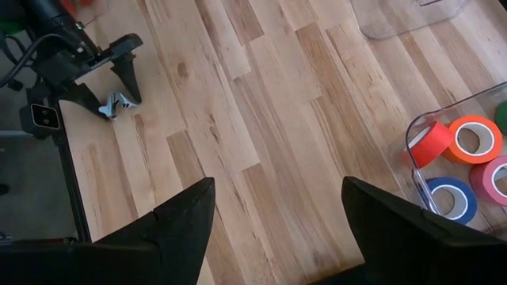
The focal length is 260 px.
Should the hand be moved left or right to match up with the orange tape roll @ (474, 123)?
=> Right.
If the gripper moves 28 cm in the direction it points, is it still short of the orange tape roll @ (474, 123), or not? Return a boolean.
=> False
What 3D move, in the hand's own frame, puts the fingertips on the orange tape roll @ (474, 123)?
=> Right: 26.3 cm, then down: 3.4 cm, then forward: 21.4 cm.
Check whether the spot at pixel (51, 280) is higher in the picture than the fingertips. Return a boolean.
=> False.
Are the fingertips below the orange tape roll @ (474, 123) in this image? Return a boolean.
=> True.
